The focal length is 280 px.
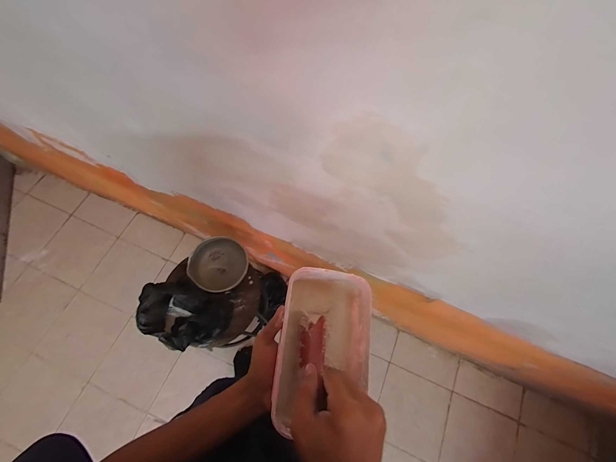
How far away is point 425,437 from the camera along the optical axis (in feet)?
3.992

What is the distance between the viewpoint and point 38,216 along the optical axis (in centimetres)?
150.6

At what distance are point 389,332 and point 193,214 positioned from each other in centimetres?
116.0

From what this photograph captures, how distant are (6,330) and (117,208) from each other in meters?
0.733

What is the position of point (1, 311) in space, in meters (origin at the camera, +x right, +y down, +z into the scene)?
(-1.462, 0.384, 1.322)

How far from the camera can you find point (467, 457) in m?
1.204

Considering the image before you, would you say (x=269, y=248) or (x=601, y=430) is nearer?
(x=269, y=248)

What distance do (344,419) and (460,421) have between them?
141.2 centimetres

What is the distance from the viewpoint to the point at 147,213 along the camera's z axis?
1517 millimetres

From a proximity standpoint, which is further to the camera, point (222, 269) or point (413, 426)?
point (413, 426)

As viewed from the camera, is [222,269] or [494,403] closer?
[222,269]

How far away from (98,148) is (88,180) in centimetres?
65.9

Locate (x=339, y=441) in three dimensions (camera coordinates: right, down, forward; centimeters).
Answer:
(2.6, 17.3, 22.8)

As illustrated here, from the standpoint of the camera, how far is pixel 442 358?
1.328 metres

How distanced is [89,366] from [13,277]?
0.617m

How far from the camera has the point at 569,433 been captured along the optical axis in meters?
1.208

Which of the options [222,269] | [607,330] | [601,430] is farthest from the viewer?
[601,430]

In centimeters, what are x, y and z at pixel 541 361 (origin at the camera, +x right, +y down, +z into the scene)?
(79.8, 44.6, 94.5)

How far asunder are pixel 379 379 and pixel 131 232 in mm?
1476

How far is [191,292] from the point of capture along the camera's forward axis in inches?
32.58

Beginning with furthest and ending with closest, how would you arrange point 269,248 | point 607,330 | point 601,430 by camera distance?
1. point 601,430
2. point 269,248
3. point 607,330

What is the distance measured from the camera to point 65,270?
1.400 meters

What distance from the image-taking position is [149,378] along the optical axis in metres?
1.241
